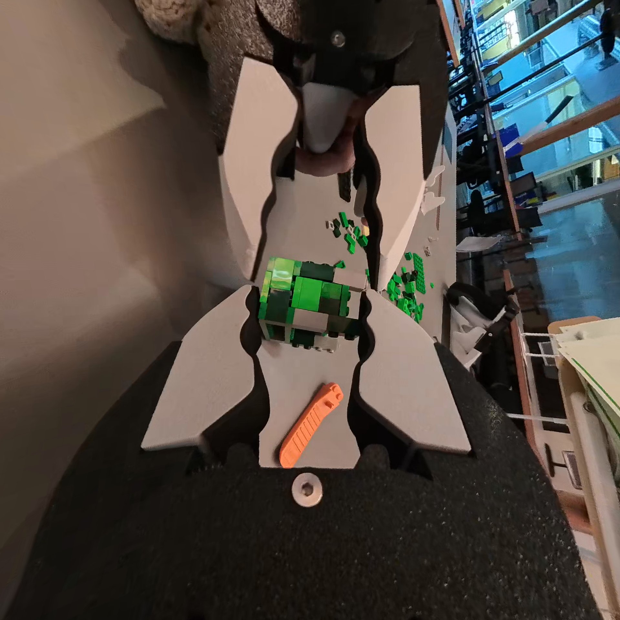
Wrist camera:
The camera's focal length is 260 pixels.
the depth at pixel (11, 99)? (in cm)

approx. 10 centimetres

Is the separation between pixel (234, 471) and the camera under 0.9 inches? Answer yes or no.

no

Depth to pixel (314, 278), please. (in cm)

approx. 13 centimetres

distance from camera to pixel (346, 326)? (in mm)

approx. 123 millimetres

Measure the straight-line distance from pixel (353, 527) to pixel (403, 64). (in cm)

approx. 16 centimetres

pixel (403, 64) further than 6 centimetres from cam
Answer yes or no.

yes

